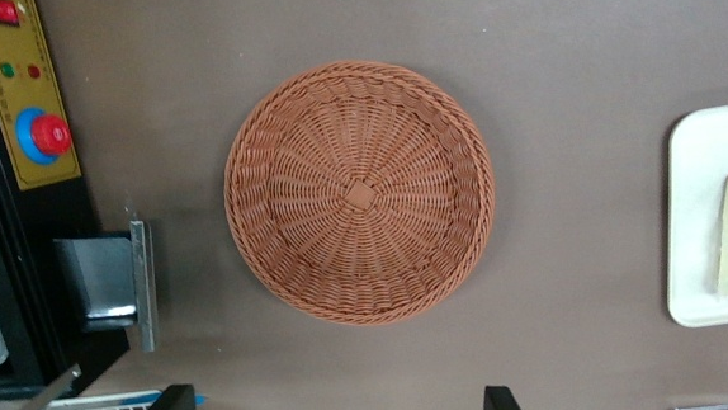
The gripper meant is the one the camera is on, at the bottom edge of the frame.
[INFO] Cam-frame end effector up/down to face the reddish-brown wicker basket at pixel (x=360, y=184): up
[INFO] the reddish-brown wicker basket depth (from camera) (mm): 567
